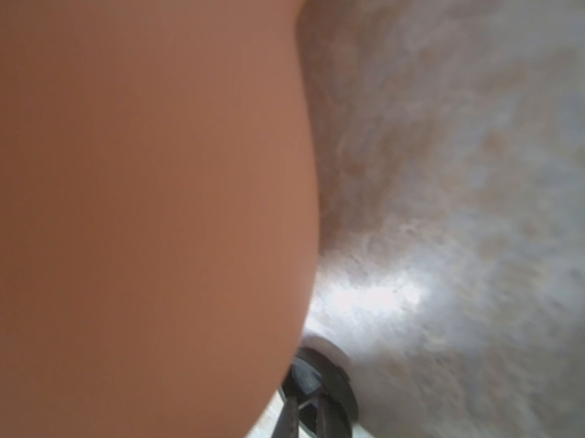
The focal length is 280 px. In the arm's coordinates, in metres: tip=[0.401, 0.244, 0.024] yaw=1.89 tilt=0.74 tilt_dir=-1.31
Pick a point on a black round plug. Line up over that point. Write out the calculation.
Black round plug: at (337, 383)
Where the gripper would land: (309, 409)
Error right in the image ≈ 0.008 m
Error up in the image ≈ 0.013 m
Image right, in the arm's axes = (cos(yaw), sin(yaw)) = (cos(1.89), sin(1.89)) = (-0.314, 0.949)
Image up, in the arm's axes = (-sin(yaw), cos(yaw)) = (-0.949, -0.314)
Move = error right * image right + error up * image up = 0.008 * (-0.314, 0.949) + 0.013 * (-0.949, -0.314) = (-0.015, 0.004) m
Goal = tip + move = (0.401, 0.244) + (-0.015, 0.004) = (0.386, 0.248) m
Length of the move = sqrt((-0.015)^2 + 0.004^2) = 0.016 m
Lined up before the move (within 0.02 m)? 0.016 < 0.02, so yes
